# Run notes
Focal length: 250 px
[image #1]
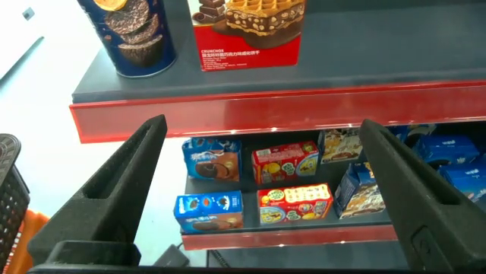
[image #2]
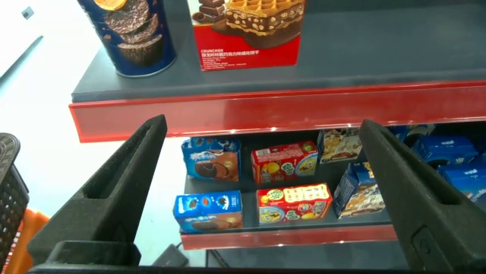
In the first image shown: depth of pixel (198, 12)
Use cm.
Close to 20.8 cm.
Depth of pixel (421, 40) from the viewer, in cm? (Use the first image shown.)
Maybe 27.0 cm.
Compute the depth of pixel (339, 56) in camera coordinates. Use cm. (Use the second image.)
Around 25.6 cm.
